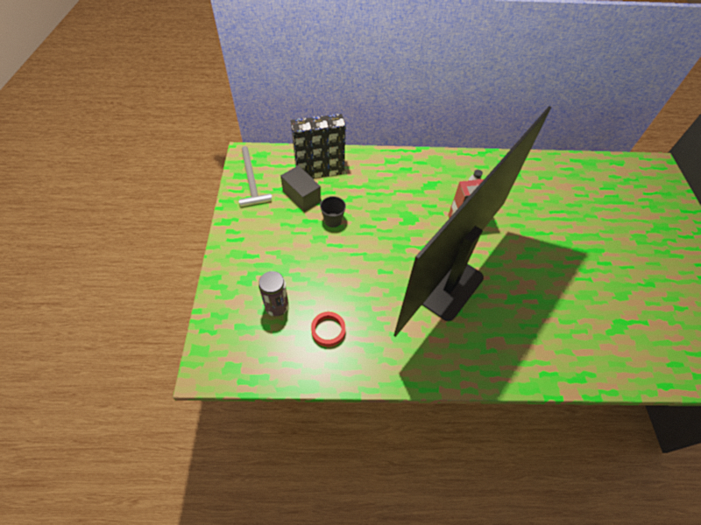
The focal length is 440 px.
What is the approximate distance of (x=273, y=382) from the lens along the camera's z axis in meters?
1.192

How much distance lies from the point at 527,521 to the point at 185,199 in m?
2.197

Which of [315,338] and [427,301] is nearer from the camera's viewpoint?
[315,338]

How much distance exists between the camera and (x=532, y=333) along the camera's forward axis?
129.6 cm

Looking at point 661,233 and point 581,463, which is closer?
point 661,233

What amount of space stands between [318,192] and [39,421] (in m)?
1.462

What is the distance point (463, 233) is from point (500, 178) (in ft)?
0.538

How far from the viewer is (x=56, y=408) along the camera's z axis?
1.788 m

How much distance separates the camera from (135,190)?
2.446 m

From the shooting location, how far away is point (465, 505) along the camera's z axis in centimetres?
164.1

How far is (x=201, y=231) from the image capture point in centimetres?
230.3

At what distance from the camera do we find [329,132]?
4.761ft

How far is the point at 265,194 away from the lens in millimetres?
1531

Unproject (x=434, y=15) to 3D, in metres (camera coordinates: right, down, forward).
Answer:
(0.289, -0.854, 1.511)

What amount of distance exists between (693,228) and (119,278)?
7.916 ft

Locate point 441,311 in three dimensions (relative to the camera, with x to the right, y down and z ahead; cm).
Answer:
(27.3, 14.6, 131.7)

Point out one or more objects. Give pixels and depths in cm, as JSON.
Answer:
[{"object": "box", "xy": [300, 188], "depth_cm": 147.9}, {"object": "hammer", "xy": [251, 183], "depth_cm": 155.7}, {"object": "jar", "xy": [273, 293], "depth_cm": 118.9}]

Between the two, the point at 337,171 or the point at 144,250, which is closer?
the point at 337,171
